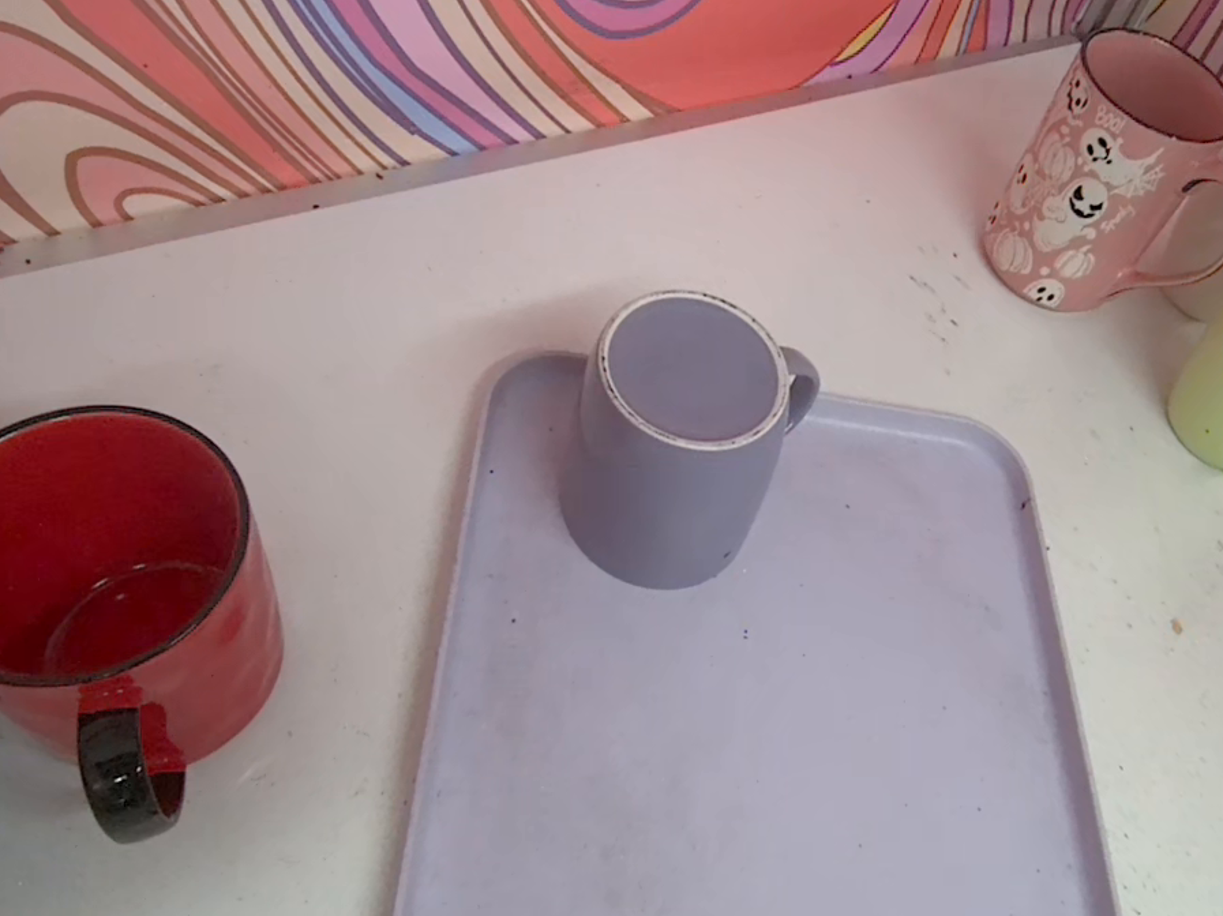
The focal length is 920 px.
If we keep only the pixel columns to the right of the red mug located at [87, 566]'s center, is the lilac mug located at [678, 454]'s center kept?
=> yes
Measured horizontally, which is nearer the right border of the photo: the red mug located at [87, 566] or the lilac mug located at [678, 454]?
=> the lilac mug
